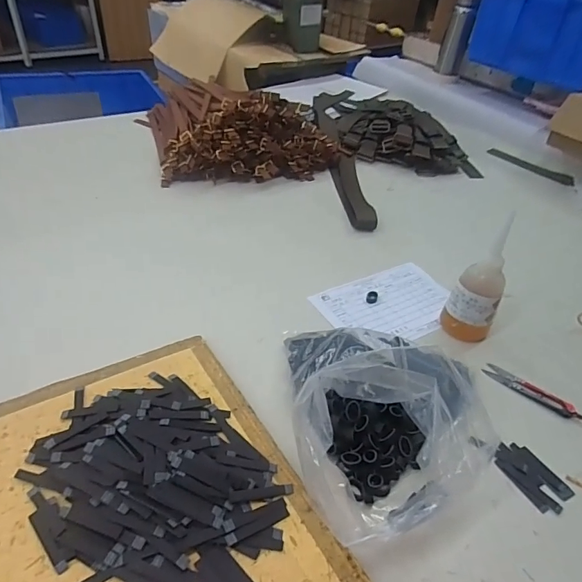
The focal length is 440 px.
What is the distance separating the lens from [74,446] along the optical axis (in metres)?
0.405

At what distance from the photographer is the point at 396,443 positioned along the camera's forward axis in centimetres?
44.4

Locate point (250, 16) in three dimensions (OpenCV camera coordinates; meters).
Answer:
(-0.139, -0.939, 1.546)

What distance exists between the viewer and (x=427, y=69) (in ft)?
5.005

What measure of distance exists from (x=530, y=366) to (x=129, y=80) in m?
2.257

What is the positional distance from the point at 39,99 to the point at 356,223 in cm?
210.1

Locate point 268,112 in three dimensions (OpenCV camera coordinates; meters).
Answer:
(-0.047, -0.370, 0.929)

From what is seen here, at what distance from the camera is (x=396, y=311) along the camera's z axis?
643mm

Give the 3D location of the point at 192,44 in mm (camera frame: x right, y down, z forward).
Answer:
(-365, -903, 1646)

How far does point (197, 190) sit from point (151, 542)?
668 mm

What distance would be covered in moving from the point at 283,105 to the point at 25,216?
0.553m

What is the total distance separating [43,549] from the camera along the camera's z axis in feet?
1.128

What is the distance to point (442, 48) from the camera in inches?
55.87

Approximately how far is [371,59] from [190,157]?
99.0cm

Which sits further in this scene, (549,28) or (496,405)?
(549,28)

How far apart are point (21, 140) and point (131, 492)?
940 mm

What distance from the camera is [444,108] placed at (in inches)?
55.00

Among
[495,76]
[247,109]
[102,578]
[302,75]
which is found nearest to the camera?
[102,578]

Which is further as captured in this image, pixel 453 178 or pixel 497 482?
pixel 453 178

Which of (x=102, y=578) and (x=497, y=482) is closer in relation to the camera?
(x=102, y=578)

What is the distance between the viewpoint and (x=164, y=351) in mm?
533

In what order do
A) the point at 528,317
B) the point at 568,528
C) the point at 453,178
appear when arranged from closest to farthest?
1. the point at 568,528
2. the point at 528,317
3. the point at 453,178

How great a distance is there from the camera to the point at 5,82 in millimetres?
2092
